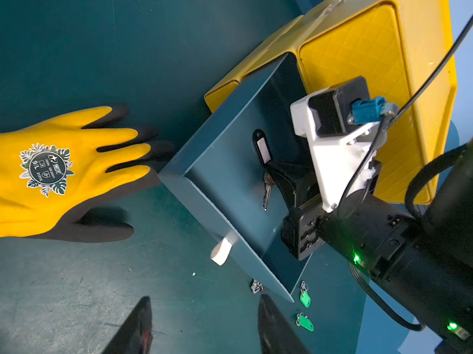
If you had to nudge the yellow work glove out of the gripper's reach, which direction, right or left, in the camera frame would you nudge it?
left
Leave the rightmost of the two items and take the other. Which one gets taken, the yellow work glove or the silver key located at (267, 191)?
the yellow work glove
